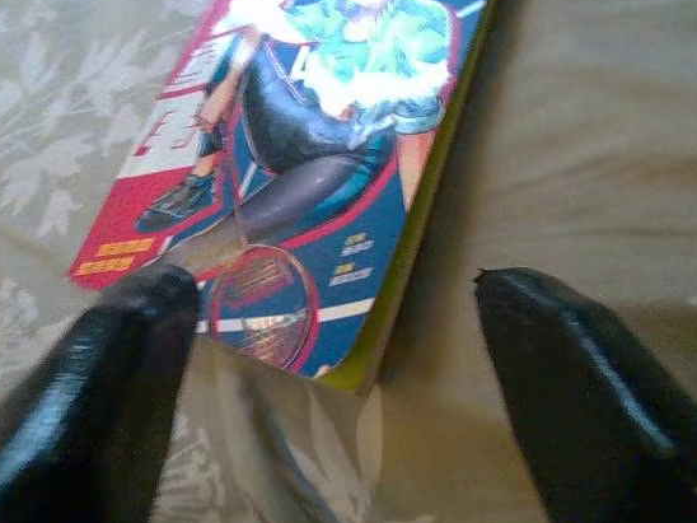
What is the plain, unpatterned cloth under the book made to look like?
It isn't plain; it has a pale leaf pattern.
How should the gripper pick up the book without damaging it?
Grip it gently across its thickness, without bending the cover.
How far off is the book at pixel (308,141) from whoever took this picture?
Approximately 17.0 cm.
What depth would a depth sensor at the camera report for the spot at pixel (372,80)?
I'd estimate 16.8 cm.
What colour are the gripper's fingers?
The gripper's fingers are black.
